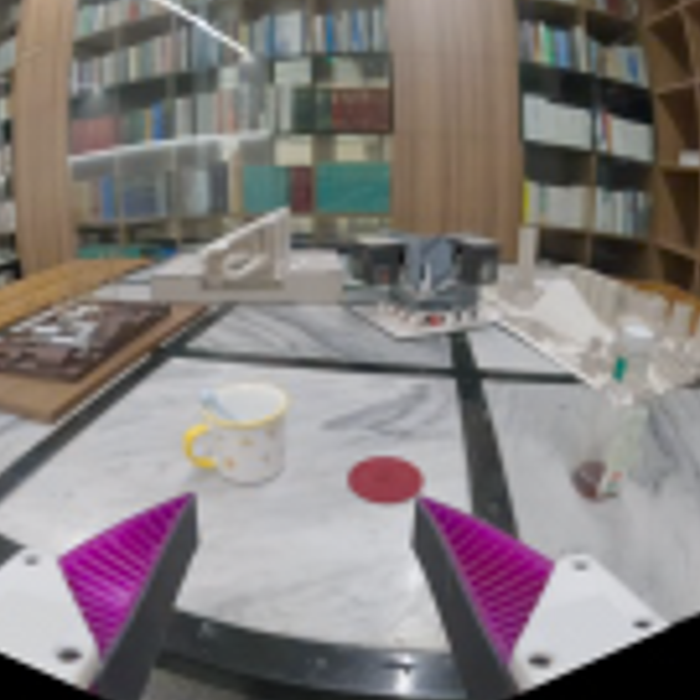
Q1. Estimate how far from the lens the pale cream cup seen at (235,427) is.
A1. Roughly 0.477 m.

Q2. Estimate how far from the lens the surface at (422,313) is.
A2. Roughly 1.053 m.

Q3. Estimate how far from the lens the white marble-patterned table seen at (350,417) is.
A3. Roughly 0.671 m.

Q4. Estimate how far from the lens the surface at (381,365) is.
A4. Roughly 0.849 m.

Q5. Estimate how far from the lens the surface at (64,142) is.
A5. Roughly 2.528 m.

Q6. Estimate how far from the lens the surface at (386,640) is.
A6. Roughly 0.321 m.

